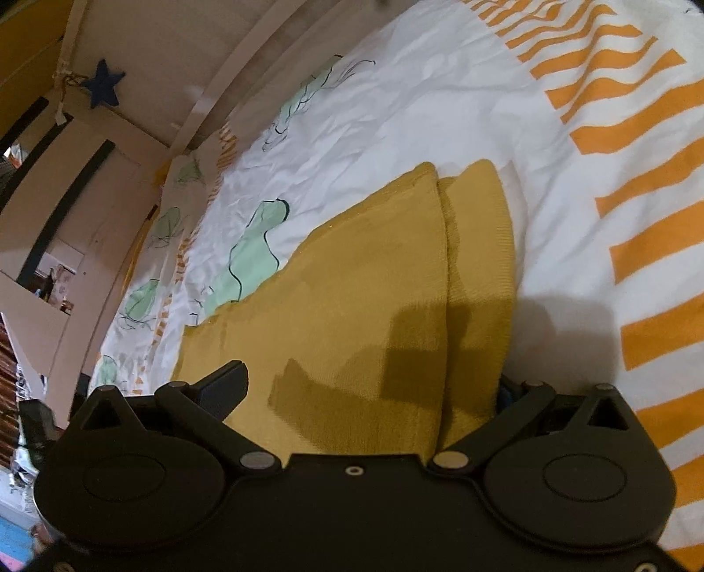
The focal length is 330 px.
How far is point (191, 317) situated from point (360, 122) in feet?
1.30

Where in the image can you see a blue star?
(104, 84)

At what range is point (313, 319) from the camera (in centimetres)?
17.4

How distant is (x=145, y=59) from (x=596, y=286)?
142.0 cm

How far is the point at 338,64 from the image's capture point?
0.53m

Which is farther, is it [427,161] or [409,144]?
[409,144]

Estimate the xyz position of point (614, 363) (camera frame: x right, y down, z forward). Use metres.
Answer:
(0.081, 0.023, 0.077)

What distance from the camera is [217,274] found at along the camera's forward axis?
0.48 m

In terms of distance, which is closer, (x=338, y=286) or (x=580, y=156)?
(x=580, y=156)

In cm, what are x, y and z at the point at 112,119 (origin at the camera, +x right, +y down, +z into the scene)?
(-106.9, -74.3, 99.7)

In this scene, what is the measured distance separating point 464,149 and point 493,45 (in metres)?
0.12

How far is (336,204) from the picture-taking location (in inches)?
9.63

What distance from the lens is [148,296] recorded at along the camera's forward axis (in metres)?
0.78

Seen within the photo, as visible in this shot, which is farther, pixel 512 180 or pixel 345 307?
pixel 345 307

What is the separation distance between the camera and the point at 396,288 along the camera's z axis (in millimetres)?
151

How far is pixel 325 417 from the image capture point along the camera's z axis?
14.1cm

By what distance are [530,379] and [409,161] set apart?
0.16 m

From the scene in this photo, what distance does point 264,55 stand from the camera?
32.92 inches
